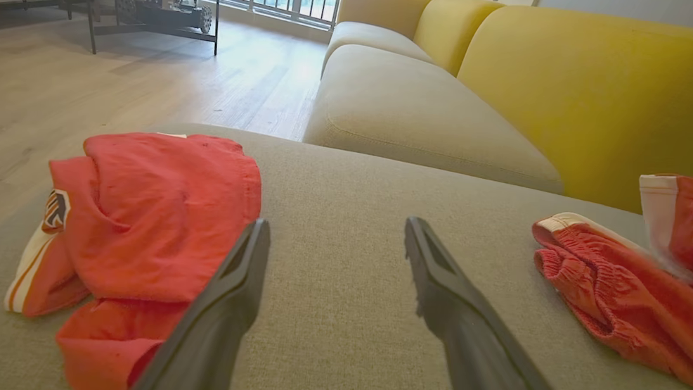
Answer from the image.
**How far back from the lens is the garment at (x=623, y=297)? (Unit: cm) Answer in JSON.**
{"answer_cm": 27.4}

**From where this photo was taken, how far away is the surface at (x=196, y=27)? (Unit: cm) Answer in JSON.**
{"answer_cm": 260.2}

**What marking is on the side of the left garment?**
A dark logo patch.

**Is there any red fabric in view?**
Yes, on both sides.

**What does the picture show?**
Two gripper fingers reach over a beige sofa seat with red clothing on the left and right, with more seats, yellow backrests and a wooden floor beyond.

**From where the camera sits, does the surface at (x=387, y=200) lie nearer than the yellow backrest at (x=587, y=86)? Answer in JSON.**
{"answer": true}

